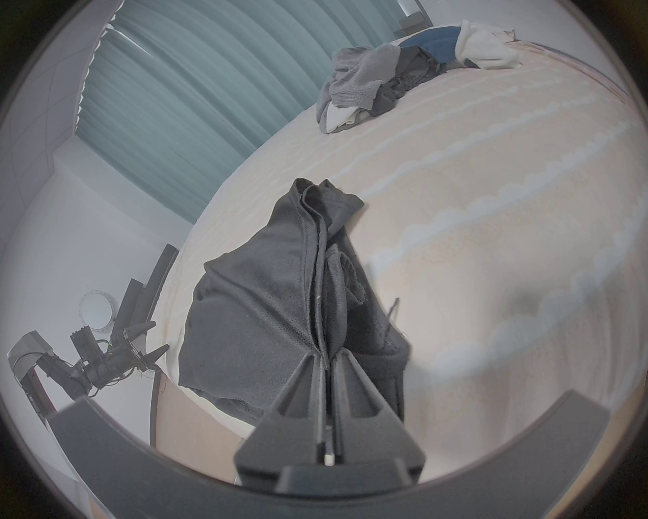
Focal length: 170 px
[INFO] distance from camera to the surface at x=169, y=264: 73 inches.
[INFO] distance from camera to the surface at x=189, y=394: 8 inches.
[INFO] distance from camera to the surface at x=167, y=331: 15 inches.
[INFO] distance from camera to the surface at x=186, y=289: 17 inches.
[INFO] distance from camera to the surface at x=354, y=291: 4 inches.
